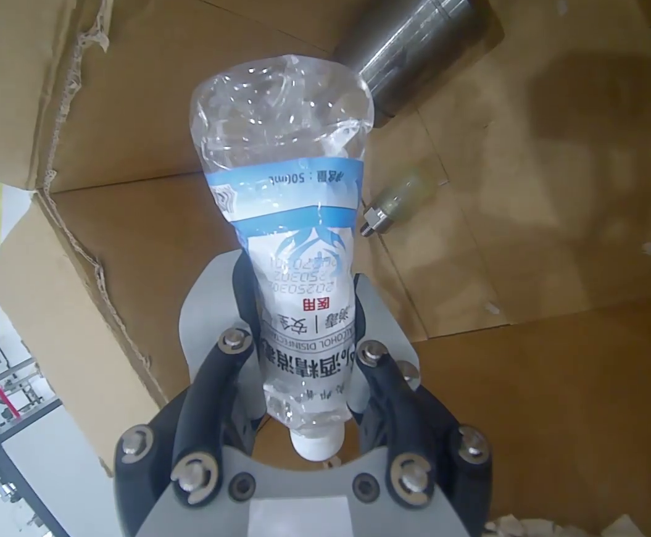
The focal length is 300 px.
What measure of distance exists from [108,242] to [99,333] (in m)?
0.06

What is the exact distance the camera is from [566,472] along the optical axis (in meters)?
0.11

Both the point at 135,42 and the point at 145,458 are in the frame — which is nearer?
the point at 145,458

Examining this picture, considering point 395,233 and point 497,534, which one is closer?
point 497,534

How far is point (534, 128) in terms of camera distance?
168mm

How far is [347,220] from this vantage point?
0.10 m

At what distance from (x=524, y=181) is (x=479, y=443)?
0.17 meters

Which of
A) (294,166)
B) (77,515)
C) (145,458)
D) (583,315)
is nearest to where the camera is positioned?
(145,458)

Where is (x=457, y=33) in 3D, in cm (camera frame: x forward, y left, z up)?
(14.3, -6.4, 11.3)

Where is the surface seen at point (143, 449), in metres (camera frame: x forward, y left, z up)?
(0.062, 0.042, -0.041)

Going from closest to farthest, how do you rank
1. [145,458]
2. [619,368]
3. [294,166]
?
[145,458], [294,166], [619,368]

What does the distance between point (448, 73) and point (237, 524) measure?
0.23 metres

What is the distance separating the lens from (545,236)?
7.23 inches

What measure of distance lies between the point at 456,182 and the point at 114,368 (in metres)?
0.26

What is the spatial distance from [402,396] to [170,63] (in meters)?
0.16

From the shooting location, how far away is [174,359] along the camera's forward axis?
7.62 inches

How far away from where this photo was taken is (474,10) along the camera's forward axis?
0.14 m

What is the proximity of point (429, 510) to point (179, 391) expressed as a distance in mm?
183

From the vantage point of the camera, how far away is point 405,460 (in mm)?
61

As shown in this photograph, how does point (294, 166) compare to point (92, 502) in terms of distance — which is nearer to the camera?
point (294, 166)

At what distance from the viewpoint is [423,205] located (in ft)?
0.70

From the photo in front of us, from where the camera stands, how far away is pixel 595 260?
17.4cm

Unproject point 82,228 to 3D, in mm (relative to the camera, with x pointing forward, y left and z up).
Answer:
(175, 153, 25)
